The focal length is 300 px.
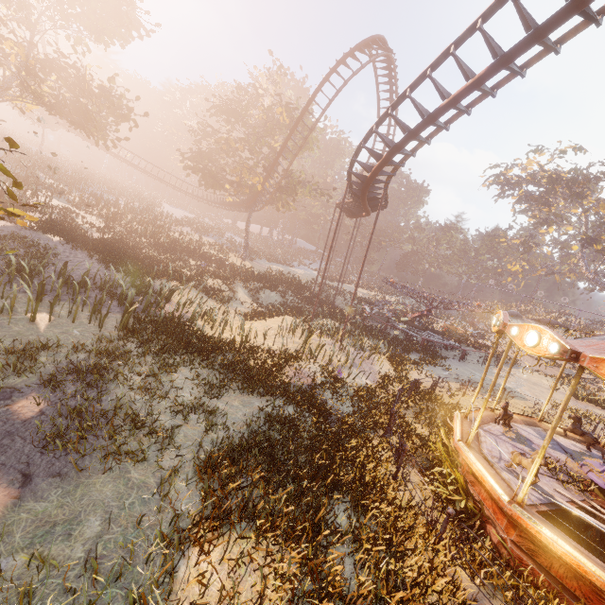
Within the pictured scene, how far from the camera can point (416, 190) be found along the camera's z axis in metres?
77.4

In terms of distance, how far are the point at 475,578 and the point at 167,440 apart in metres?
7.09

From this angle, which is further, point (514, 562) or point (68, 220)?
point (68, 220)

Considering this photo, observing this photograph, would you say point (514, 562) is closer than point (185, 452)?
No

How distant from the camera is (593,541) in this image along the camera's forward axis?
789cm

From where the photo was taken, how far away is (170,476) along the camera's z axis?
17.0ft

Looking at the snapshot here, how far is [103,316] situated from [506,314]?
12711mm

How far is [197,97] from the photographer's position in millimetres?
57000

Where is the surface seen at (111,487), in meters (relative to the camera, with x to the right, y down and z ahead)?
(-3.02, 2.92, 4.77)

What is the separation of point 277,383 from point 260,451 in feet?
12.2

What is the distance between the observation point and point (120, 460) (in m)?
5.13

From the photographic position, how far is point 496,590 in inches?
244

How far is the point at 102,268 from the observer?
49.7 feet

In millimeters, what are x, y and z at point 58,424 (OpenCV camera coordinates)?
(-4566, 2287, 5652)

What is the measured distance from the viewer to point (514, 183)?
43438mm

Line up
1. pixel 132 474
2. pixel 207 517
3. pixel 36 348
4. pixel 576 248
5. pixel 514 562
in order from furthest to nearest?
pixel 576 248, pixel 36 348, pixel 514 562, pixel 132 474, pixel 207 517

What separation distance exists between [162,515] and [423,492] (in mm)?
7337

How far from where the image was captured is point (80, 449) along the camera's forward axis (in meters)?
5.23

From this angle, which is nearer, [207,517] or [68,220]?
[207,517]

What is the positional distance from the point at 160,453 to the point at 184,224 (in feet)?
139

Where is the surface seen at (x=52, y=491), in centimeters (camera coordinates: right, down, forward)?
(-369, 278, 446)

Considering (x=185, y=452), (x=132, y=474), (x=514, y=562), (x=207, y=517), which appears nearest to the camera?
(x=207, y=517)

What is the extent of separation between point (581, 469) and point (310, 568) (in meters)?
9.55
